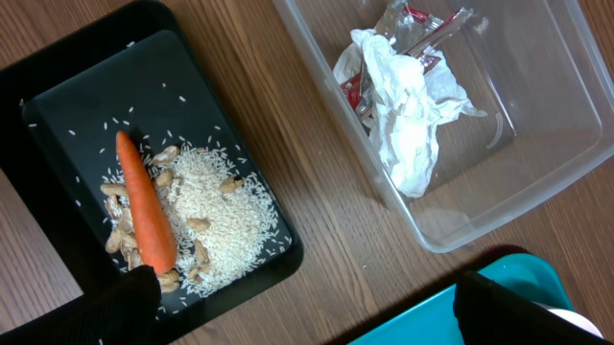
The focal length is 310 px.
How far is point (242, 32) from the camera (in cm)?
30.1
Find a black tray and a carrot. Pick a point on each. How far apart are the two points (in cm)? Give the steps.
Black tray: pixel (94, 76), depth ≈ 29.2 cm
Carrot: pixel (156, 244), depth ≈ 28.1 cm
Difference in the image plane ≈ 17.0 cm
Depth difference = 29.2 - 28.1 = 1.1 cm
Straight-line distance = √(difference in the image plane² + depth difference²) = √(17.0² + 1.1²) = 17.0 cm
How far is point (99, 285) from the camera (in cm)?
28.1
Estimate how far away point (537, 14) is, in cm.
25.4
